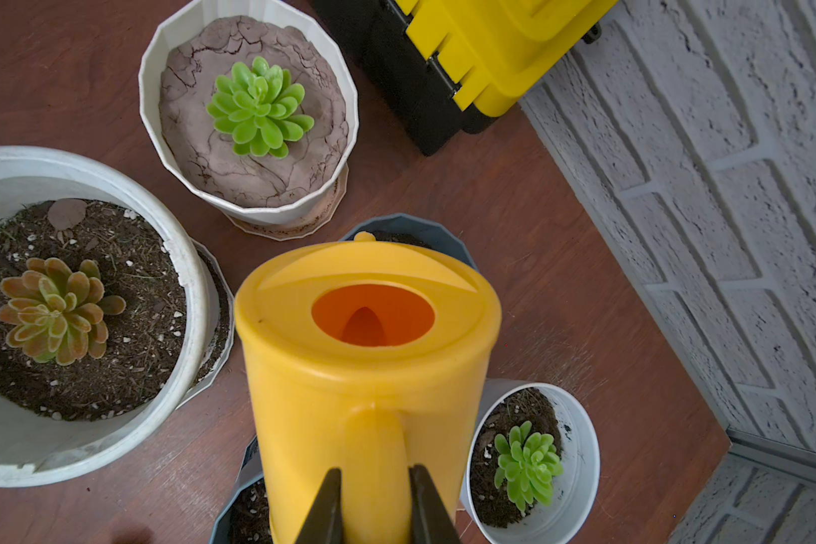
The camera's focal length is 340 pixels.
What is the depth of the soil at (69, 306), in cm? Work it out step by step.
Physical size ≈ 12.0 cm
Edges: (69, 228), (69, 420)
Size in the image = 420 - 228 = 192 px
Distance from the camera = focal length * physical size / size in the image = 340 * 12.0 / 192 = 21.2 cm
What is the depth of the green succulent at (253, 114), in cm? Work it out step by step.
Physical size ≈ 5.6 cm
Edges: (229, 134), (291, 83)
Size in the image = sqrt((291 - 229)^2 + (134 - 83)^2) = 80 px
Distance from the camera = focal length * physical size / size in the image = 340 * 5.6 / 80 = 23.8 cm
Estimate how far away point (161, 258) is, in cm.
23.6
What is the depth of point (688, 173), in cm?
36.5
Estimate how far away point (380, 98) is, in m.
0.376
